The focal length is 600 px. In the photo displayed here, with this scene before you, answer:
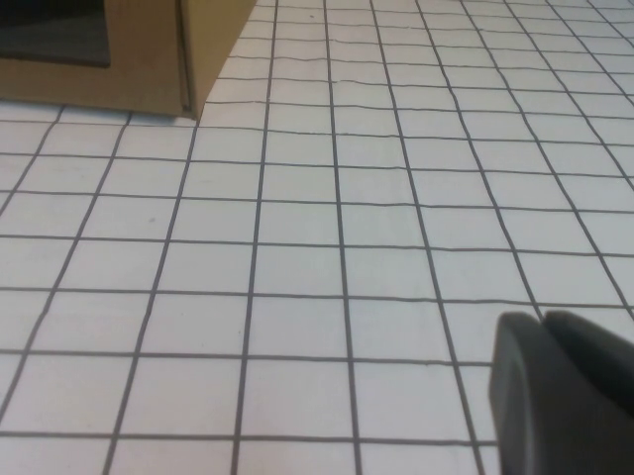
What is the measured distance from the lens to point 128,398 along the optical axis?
253mm

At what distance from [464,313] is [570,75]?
0.327 meters

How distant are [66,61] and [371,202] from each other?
8.80 inches

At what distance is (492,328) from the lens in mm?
294

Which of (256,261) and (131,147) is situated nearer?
(256,261)

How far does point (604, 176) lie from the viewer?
405 mm

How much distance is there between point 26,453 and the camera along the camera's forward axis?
232 millimetres

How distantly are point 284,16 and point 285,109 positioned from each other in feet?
0.616

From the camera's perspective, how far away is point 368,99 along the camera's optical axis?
1.539 feet

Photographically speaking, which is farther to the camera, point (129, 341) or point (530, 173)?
point (530, 173)

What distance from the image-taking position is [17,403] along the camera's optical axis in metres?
0.248

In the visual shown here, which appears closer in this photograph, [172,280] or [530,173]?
[172,280]

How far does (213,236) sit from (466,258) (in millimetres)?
141

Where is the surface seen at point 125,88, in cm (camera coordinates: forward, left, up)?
(40.7, 12.3, 11.0)

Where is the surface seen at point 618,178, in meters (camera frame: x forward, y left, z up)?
(0.405, -0.208, 0.048)

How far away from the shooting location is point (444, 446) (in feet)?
0.801

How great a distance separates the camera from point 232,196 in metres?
0.364

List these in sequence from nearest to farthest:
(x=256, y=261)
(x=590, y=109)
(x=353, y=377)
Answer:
(x=353, y=377) → (x=256, y=261) → (x=590, y=109)

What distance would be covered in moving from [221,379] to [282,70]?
1.032ft

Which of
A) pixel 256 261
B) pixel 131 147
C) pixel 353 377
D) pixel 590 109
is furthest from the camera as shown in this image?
pixel 590 109

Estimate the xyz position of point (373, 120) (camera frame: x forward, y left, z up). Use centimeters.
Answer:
(44.5, -4.9, 9.7)

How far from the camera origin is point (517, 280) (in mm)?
322

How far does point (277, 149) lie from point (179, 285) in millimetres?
141
